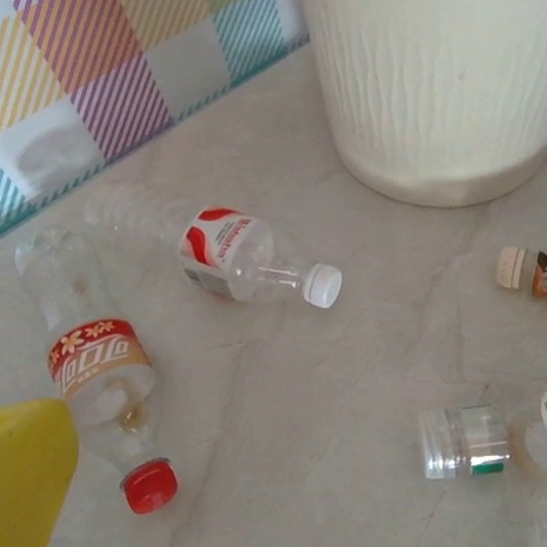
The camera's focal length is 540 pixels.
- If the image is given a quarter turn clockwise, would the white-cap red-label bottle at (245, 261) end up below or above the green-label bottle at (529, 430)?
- above
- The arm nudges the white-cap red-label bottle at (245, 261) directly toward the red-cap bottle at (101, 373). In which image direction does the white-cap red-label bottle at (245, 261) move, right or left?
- left
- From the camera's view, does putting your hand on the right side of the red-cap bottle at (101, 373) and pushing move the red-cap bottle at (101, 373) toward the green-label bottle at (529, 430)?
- no
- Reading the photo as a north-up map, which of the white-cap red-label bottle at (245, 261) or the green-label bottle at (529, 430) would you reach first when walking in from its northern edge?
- the white-cap red-label bottle
